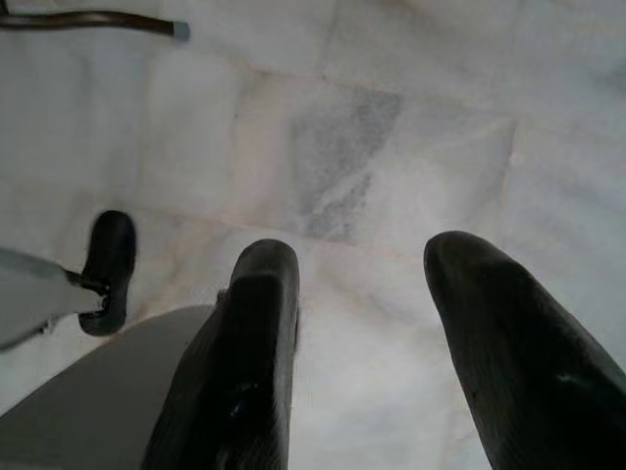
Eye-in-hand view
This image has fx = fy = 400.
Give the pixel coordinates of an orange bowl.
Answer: The camera can't see the orange bowl from here.
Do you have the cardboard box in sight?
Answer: No
